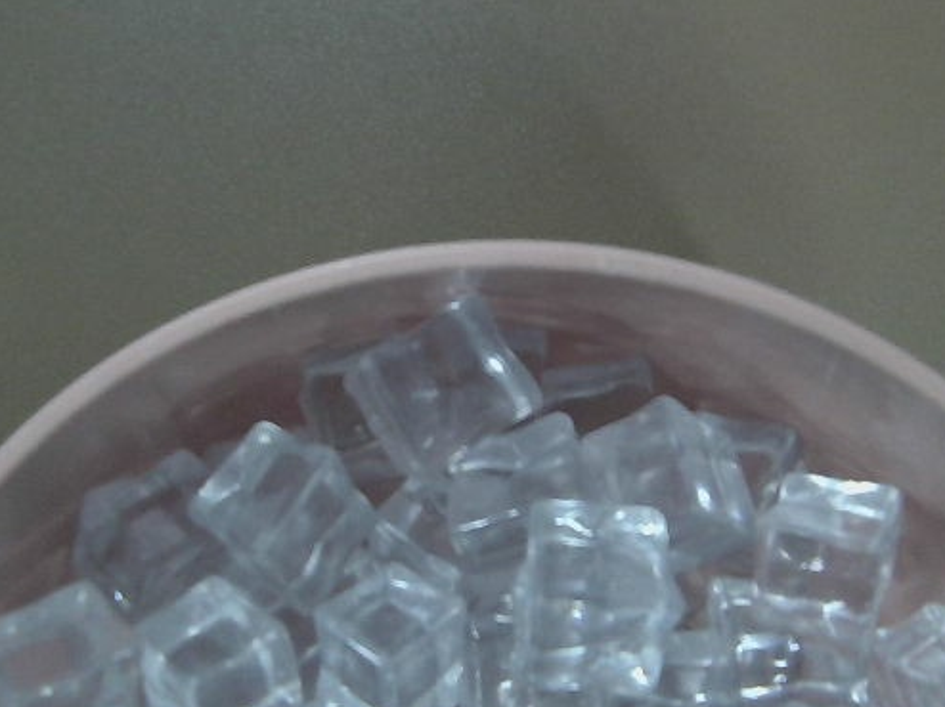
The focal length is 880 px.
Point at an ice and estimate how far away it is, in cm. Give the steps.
Position in the image: (416, 377)
Endpoints: (408, 333), (475, 440)
Apparent span = √((475 - 408)² + (440 - 333)²) = 126 px
Actual span ≈ 2.3 cm
Depth = focal length × actual span / apparent span = 880 × 2.3 / 126 = 16.1 cm
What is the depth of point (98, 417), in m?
0.167
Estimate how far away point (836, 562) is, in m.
0.158
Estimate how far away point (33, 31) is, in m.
0.217
